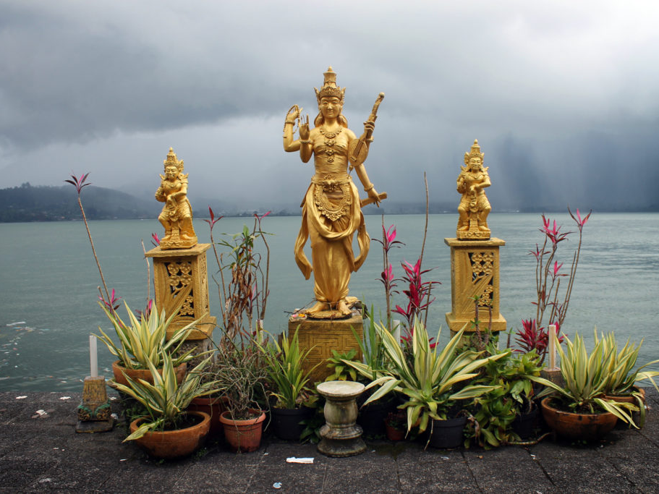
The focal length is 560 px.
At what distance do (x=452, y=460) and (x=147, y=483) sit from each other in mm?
2318

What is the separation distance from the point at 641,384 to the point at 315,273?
4.37m

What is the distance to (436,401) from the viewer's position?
4510mm

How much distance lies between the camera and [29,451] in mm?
4683

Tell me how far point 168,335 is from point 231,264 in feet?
3.88

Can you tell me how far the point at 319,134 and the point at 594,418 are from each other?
347 cm

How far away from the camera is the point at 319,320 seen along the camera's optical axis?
17.6 feet

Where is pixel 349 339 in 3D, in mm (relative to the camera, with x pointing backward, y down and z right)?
(-5274, 876, 185)

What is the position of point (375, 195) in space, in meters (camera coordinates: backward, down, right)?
(-5.57, -0.51, 0.46)

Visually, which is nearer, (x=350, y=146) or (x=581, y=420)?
(x=581, y=420)

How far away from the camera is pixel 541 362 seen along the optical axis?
17.0 feet

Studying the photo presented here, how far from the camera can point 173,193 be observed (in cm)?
590

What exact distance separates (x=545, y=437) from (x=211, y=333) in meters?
3.43

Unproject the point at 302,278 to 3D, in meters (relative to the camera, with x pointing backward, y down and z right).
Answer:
(-24.47, 1.40, -1.18)

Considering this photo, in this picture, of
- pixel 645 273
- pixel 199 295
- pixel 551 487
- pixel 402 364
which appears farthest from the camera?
pixel 645 273

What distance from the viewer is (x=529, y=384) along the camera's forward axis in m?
4.61

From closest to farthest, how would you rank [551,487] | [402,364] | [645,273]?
1. [551,487]
2. [402,364]
3. [645,273]

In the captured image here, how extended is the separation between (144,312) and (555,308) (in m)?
4.47

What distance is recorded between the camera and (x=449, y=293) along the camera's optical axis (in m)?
20.5

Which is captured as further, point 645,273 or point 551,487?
point 645,273

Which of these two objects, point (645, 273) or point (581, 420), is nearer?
point (581, 420)

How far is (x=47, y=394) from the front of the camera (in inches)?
242

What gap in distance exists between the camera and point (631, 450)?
14.6ft
